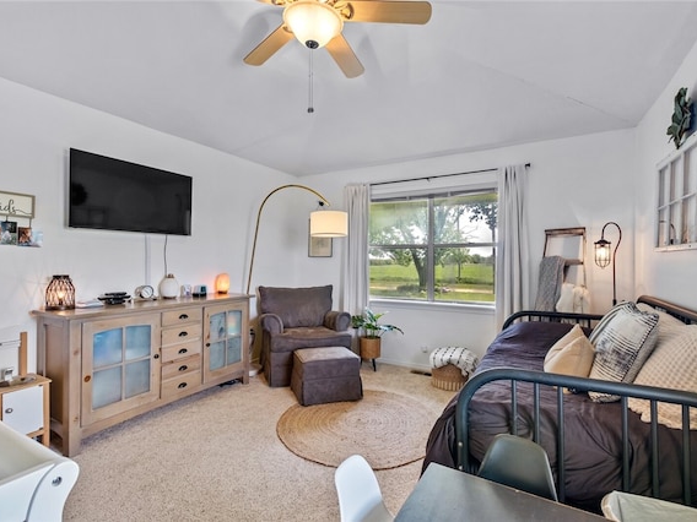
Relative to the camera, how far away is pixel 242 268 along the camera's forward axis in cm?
422

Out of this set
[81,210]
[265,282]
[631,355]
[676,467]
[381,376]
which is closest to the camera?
[676,467]

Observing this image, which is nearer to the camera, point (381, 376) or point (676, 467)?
point (676, 467)

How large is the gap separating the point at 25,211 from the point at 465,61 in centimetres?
338

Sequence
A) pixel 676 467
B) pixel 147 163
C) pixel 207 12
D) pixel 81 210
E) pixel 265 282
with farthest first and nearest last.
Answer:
pixel 265 282
pixel 147 163
pixel 81 210
pixel 207 12
pixel 676 467

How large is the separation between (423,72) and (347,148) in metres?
1.39

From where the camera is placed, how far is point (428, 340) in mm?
4109

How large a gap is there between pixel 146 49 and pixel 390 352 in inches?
147

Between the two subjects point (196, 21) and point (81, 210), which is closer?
point (196, 21)

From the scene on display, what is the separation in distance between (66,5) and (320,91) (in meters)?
1.75

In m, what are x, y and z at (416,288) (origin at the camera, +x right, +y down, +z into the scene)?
(0.84, 0.34, 4.35)

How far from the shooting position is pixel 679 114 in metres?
2.04

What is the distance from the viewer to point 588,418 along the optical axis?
1372mm

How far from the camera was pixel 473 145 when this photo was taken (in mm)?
3698

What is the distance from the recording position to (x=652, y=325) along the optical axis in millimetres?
1542

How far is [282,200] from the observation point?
483 cm

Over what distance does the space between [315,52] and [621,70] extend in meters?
2.11

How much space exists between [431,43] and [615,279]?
8.55ft

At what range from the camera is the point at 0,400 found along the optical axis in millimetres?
2100

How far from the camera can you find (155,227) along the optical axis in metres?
3.23

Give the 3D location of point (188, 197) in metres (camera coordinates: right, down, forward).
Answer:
(-1.61, -0.63, 3.53)

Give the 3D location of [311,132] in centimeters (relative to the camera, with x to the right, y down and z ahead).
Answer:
(-40, -138, 378)

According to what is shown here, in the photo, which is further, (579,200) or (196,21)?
(579,200)
